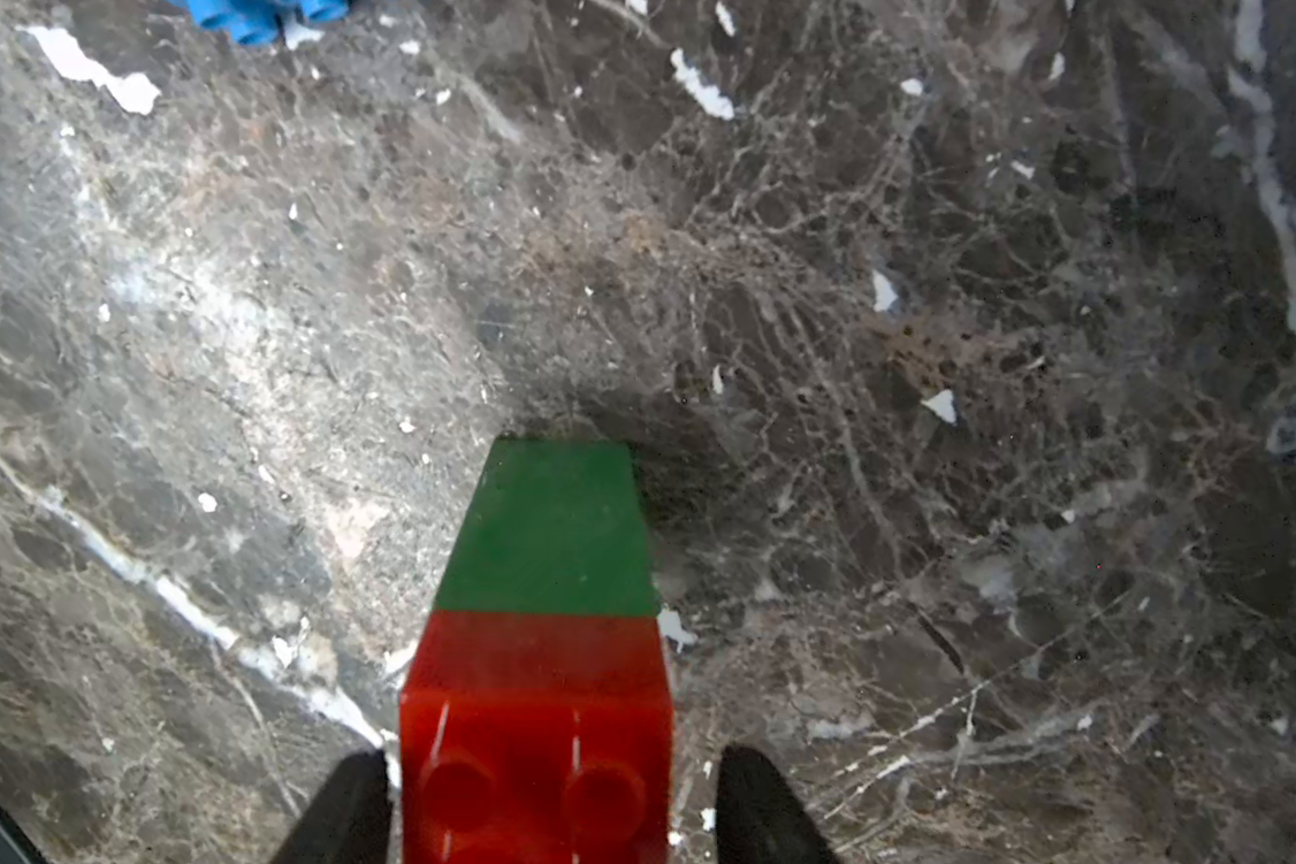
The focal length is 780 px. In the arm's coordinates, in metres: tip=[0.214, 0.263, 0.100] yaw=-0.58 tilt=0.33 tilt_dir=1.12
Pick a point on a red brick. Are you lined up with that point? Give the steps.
Red brick: pixel (535, 692)
Where the gripper would land: (546, 790)
Offset right in the image ≈ -0.001 m
Offset up in the image ≈ 0.014 m
Image right, in the arm's axes = (cos(yaw), sin(yaw)) = (cos(-0.58), sin(-0.58)) = (0.836, -0.548)
Image up, in the arm's axes = (-sin(yaw), cos(yaw)) = (0.548, 0.836)
Move = offset right * image right + offset up * image up = -0.001 * (0.836, -0.548) + 0.014 * (0.548, 0.836) = (0.007, 0.012) m
New position = tip + move = (0.214, 0.263) + (0.007, 0.012) = (0.221, 0.275) m
Length of the move = sqrt(0.007^2 + 0.012^2) = 0.014 m
Lined up (within 0.02 m)? 0.014 < 0.02, so yes
